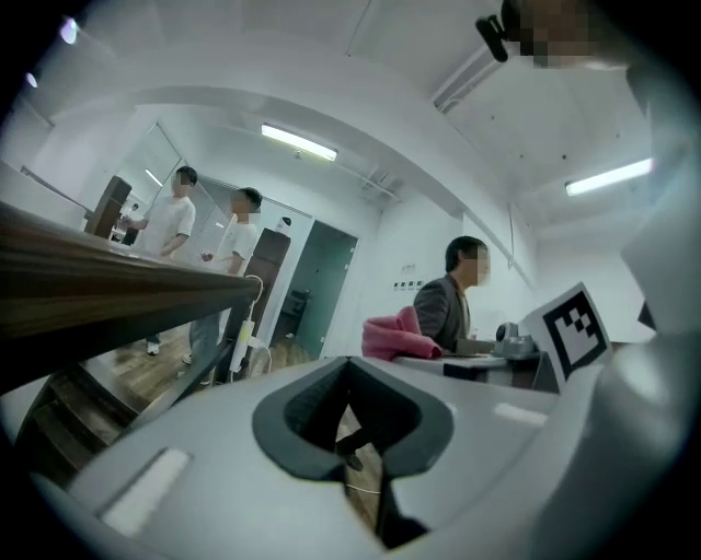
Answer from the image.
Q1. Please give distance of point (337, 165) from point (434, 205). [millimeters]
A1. about 1444 mm

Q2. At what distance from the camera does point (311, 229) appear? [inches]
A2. about 101.2 in

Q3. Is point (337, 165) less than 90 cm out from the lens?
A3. nope

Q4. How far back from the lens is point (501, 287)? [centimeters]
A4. about 131.6 cm

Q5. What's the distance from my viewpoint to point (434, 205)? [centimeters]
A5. about 155.9 cm

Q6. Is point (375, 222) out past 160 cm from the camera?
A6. yep

